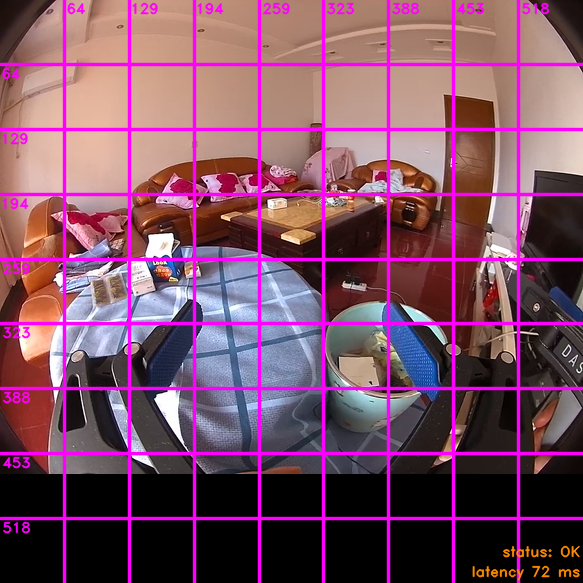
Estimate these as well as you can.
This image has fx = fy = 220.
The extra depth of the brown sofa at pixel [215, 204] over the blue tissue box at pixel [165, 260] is 1803mm.
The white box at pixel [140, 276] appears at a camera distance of 419mm.
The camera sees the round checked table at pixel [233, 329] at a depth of 342mm.
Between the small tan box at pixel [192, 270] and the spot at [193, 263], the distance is 31mm.
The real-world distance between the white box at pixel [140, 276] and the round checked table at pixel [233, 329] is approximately 265mm.
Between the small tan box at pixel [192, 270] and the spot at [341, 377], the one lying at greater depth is the small tan box at pixel [192, 270].
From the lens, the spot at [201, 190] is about 2349mm away.
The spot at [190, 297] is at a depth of 418mm.
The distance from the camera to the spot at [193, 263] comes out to 517mm.
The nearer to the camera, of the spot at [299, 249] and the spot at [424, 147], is the spot at [299, 249].
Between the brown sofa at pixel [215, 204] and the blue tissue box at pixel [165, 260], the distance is 1920mm.
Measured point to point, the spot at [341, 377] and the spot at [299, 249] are 973mm apart.
